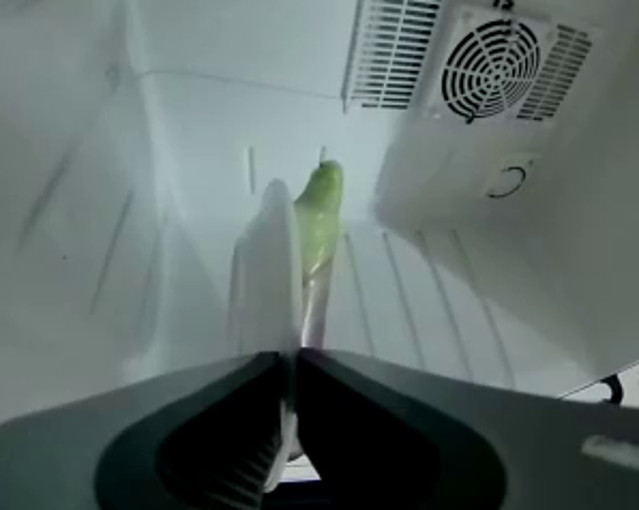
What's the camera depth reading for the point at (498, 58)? 20.6 cm
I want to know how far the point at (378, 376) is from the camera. 9.4 cm
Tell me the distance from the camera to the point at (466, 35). 18.9 cm
